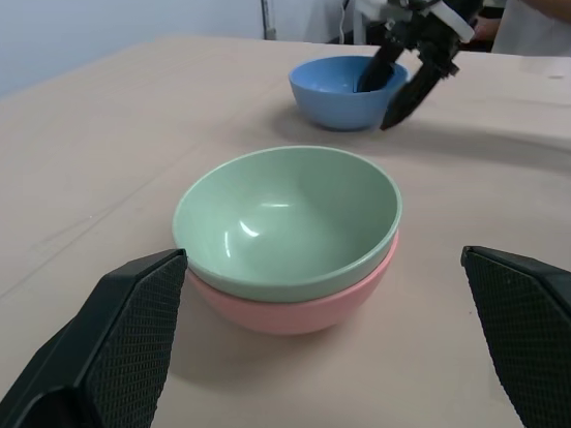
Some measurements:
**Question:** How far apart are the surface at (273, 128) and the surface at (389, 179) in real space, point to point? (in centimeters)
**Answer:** Approx. 25.5 centimeters.

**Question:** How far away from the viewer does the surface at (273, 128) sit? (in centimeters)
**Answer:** Approx. 48.4 centimeters.

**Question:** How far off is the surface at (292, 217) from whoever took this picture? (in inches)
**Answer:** Approx. 12.1 inches.

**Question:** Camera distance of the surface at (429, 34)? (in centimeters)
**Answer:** Approx. 36.3 centimeters.

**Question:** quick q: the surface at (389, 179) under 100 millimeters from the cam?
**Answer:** Nope.

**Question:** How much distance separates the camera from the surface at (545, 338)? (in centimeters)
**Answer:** Approx. 6.9 centimeters.

